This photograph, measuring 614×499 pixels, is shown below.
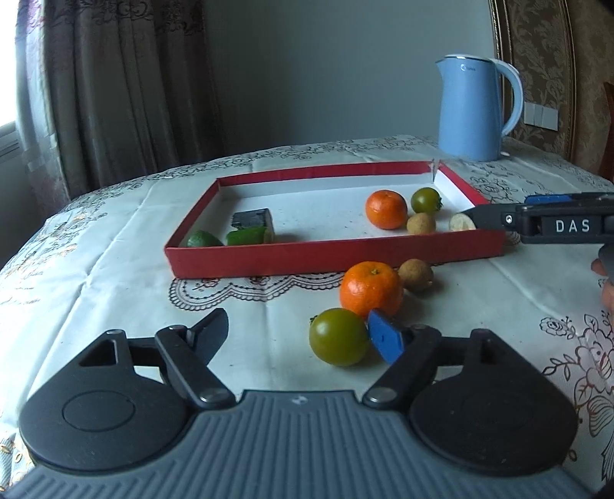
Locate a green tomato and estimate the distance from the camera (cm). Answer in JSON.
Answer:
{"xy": [339, 337], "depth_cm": 14.9}

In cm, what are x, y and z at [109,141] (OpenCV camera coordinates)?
(-56.3, -30.5, 67.4)

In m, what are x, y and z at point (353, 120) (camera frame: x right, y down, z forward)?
(0.235, -0.543, 1.163)

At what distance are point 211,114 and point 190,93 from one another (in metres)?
0.179

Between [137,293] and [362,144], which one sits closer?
[137,293]

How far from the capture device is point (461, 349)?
0.083 metres

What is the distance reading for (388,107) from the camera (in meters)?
1.102

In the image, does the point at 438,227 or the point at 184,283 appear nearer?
the point at 184,283

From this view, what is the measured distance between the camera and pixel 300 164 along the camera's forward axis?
52.0 cm

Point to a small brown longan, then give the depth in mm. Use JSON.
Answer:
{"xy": [415, 275], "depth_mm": 199}

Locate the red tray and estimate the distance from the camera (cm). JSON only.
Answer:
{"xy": [334, 253], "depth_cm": 22.6}

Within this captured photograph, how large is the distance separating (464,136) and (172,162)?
941mm

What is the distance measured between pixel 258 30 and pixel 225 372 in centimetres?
134.1

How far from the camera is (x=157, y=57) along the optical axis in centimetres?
76.4

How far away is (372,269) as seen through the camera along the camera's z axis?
0.606 ft

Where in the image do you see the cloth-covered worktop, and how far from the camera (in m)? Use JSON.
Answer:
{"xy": [115, 276], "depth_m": 0.259}

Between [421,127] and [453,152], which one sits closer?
[453,152]

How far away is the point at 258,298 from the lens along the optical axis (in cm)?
22.3

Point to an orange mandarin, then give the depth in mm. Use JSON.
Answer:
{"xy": [371, 289], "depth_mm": 174}

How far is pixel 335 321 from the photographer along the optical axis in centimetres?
15.2

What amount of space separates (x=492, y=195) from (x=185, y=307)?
419 mm

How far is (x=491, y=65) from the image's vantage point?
411 millimetres

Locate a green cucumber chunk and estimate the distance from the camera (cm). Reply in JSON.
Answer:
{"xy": [246, 236], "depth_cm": 24.0}
